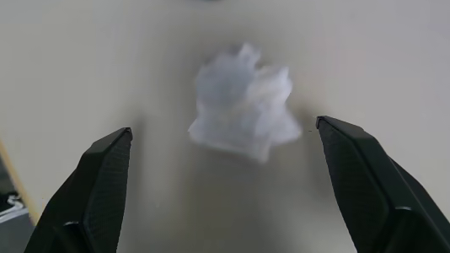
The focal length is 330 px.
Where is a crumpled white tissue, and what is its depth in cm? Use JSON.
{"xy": [243, 102], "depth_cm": 16.0}
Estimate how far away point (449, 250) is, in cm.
6.5
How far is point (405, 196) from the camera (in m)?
0.078
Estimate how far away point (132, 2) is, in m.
0.193
